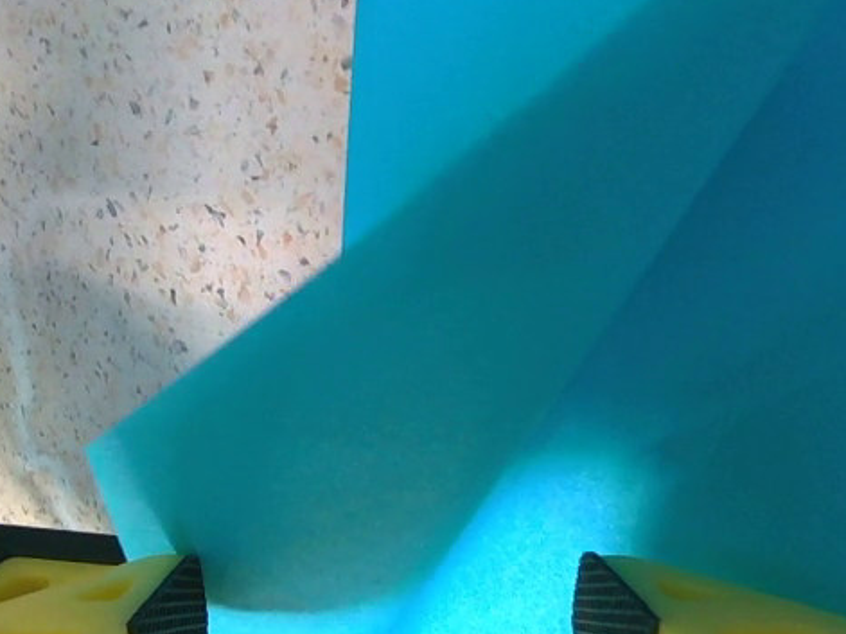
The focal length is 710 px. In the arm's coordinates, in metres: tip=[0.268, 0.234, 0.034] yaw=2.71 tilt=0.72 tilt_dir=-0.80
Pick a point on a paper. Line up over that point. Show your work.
Paper: pixel (611, 250)
Where the gripper would land: (466, 535)
Gap right in the image ≈ 0.018 m
Gap up in the image ≈ 0.044 m
Image right, in the arm's axes = (cos(yaw), sin(yaw)) = (cos(2.71), sin(2.71)) = (-0.908, 0.418)
Image up, in the arm's axes = (-sin(yaw), cos(yaw)) = (-0.418, -0.908)
Move = gap right · image right + gap up · image up = 0.018 · (-0.908, 0.418) + 0.044 · (-0.418, -0.908) = (-0.035, -0.032) m
Goal = tip + move = (0.268, 0.234) + (-0.035, -0.032) = (0.233, 0.202) m
Distance to move = √((-0.035)² + (-0.032)²) = 0.047 m
Lined up already (within 0.02 m)? 0.047 ≥ 0.02, so no
